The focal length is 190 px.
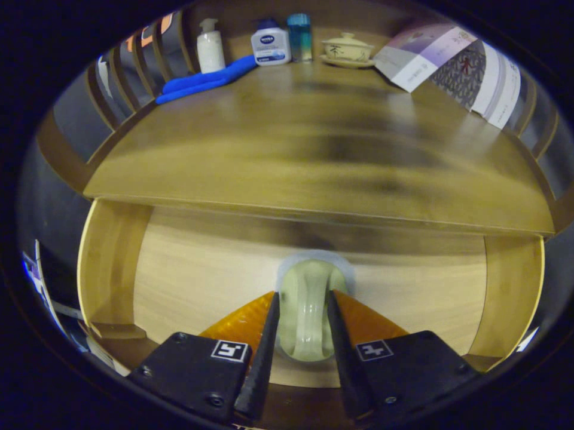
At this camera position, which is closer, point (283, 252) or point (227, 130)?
point (227, 130)

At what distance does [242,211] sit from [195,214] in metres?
0.17

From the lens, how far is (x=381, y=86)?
0.510 ft

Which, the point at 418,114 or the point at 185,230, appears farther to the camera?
the point at 185,230

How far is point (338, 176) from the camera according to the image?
0.314 ft

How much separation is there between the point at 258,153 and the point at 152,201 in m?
0.08

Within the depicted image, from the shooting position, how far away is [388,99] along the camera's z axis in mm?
137

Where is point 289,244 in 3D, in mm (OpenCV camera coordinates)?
(3, 36, 204)

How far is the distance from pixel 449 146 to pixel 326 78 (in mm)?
168

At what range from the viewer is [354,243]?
19.8 cm

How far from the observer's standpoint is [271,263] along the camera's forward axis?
19.6 cm

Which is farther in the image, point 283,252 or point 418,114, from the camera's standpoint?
point 283,252

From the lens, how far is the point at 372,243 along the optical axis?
0.20m

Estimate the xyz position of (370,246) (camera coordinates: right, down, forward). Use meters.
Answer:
(0.091, 0.040, 0.195)

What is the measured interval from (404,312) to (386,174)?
0.589 feet

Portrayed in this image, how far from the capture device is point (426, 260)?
180 mm

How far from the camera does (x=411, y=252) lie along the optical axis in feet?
0.61
